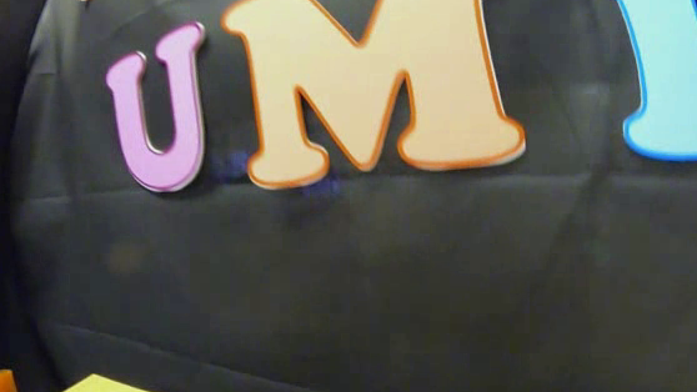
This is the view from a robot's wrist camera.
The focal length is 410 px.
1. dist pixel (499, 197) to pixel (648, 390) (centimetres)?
33.8 centimetres
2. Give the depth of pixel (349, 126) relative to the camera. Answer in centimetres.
50.0 centimetres
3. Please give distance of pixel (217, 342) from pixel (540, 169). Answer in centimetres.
54.5 centimetres
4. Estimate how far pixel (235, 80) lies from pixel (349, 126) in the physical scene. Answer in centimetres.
19.7 centimetres
